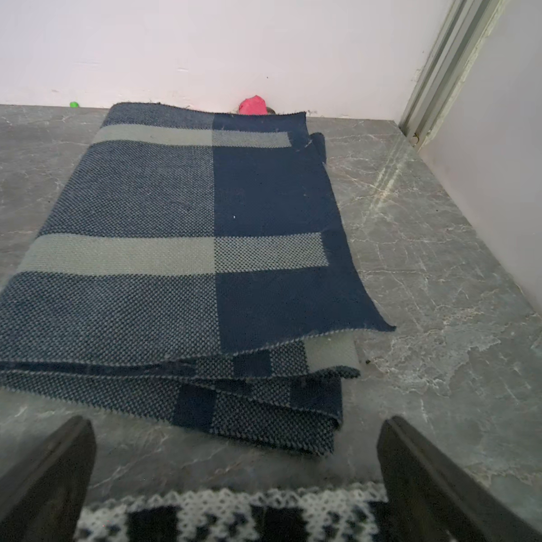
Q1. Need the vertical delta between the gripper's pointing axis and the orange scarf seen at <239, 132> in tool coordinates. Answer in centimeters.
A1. No orange scarf visible

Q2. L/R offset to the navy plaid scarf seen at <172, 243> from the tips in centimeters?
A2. left 4.2

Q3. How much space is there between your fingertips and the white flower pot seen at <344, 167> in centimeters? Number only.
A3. Not in frame

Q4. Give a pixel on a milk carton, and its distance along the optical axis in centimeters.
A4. Not in view

